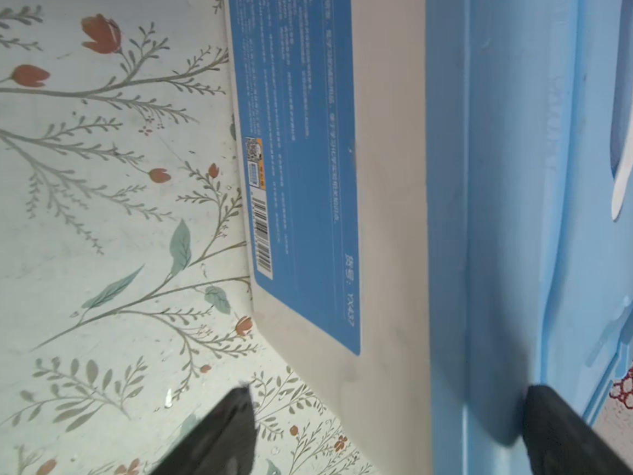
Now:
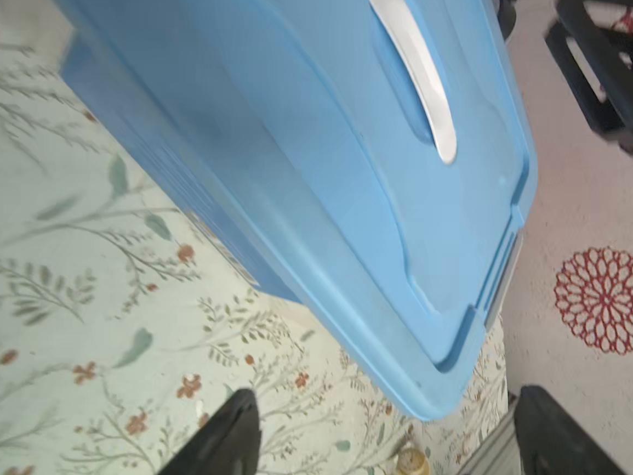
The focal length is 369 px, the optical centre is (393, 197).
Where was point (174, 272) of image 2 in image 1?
[230, 350]
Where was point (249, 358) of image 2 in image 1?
[293, 430]
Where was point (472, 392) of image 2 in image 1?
hidden
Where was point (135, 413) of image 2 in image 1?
out of view
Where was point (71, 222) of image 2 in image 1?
[126, 309]
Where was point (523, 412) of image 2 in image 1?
on the gripper
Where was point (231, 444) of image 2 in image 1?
on the gripper
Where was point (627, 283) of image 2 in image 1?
out of view
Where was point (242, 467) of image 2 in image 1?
on the gripper
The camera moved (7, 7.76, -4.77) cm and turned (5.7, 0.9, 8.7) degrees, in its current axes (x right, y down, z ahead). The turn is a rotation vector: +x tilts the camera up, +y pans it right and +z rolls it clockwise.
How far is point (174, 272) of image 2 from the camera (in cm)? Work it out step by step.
Same point in image 1: (230, 350)
Lens distortion: small, but non-square pixels can throw off triangulation
Depth ≈ 27.1 cm
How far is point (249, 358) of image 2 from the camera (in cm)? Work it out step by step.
Same point in image 1: (293, 430)
Lens distortion: small, but non-square pixels can throw off triangulation
Depth ≈ 31.4 cm
